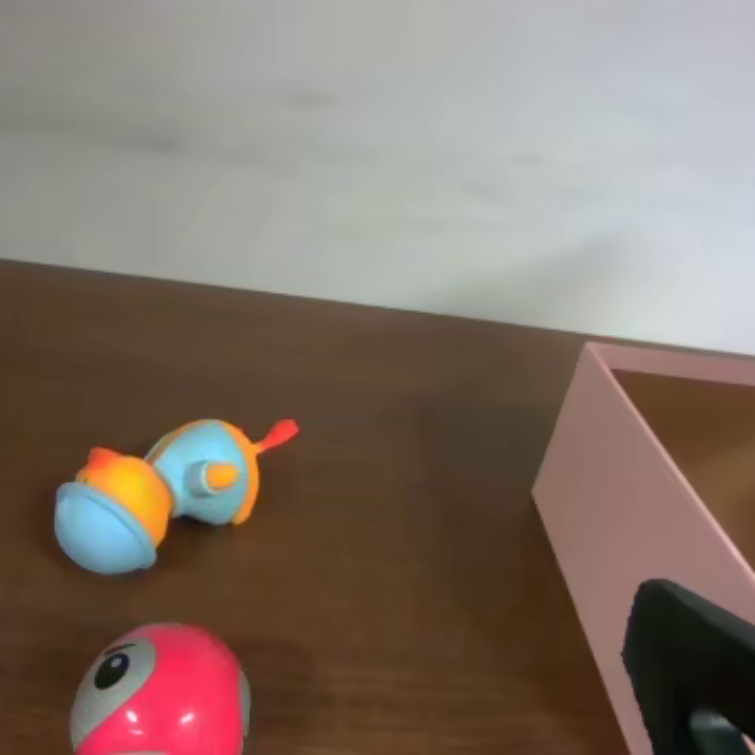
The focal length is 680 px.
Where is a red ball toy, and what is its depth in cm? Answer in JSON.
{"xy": [164, 688], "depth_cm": 21.3}
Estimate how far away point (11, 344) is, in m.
0.498
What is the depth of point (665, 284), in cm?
60.5
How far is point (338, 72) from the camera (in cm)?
53.9
